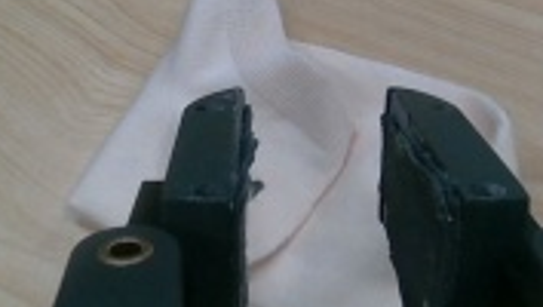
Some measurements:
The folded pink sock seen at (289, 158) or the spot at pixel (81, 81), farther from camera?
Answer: the spot at pixel (81, 81)
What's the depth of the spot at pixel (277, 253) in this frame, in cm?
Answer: 17.5 centimeters
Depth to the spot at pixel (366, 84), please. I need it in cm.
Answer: 20.3 centimeters
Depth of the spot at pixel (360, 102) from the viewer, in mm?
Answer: 195 millimeters
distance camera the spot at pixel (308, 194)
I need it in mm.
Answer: 179 millimeters
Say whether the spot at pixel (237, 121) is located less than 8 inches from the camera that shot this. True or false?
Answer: true
